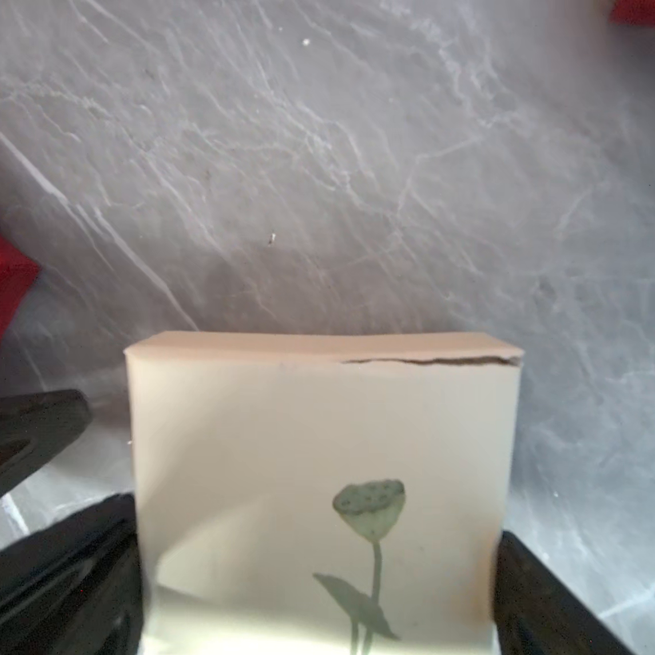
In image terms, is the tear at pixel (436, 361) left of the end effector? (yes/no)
no

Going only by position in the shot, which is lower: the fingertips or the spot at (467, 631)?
the spot at (467, 631)

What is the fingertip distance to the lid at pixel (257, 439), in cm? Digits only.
3.4

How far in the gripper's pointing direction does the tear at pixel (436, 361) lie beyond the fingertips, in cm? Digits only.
1.1

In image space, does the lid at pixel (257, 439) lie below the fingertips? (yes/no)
no

